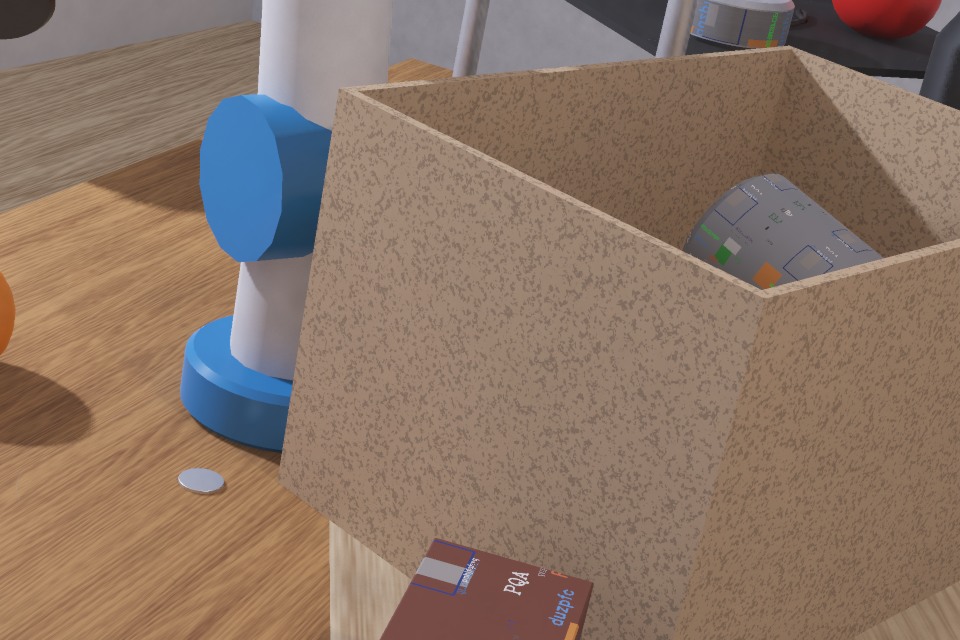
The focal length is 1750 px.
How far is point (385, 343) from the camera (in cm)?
85.0
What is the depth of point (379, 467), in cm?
86.9
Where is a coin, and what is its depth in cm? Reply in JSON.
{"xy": [201, 481], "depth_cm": 91.2}
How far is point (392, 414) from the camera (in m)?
0.855
